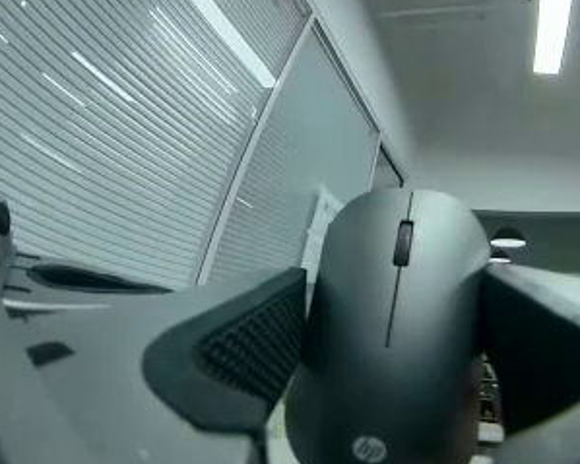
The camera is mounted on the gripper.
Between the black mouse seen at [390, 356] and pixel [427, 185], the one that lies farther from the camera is pixel [427, 185].
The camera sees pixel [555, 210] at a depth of 200 cm.
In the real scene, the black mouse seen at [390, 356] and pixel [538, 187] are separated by 307 cm, point to point.
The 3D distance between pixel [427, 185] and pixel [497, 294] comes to 303 cm.
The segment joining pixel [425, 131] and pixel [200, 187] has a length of 277 cm.
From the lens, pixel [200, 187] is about 97 cm away.
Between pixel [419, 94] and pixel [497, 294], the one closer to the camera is pixel [497, 294].
